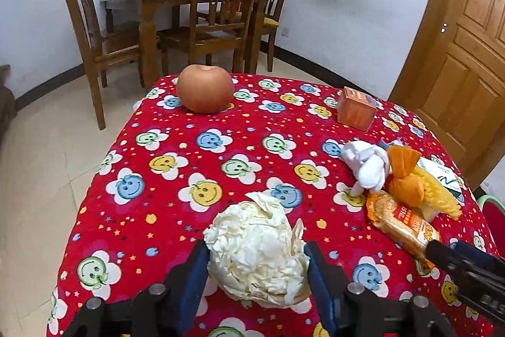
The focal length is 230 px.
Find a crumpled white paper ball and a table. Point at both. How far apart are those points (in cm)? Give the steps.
Crumpled white paper ball: at (259, 257), depth ≈ 9.8 cm
Table: at (149, 25), depth ≈ 74.5 cm
Difference across the image ≈ 91.1 cm
Depth difference = 74.5 - 9.8 = 64.7 cm
Total distance = sqrt(difference across the image^2 + depth difference^2) = sqrt(91.1^2 + 64.7^2) = 111.7 cm
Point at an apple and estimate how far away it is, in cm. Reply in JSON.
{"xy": [205, 88], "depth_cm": 25.2}
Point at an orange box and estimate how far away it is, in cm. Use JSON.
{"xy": [357, 110], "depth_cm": 28.7}
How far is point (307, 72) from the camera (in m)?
1.849
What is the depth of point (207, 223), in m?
0.180
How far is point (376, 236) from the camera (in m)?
0.192
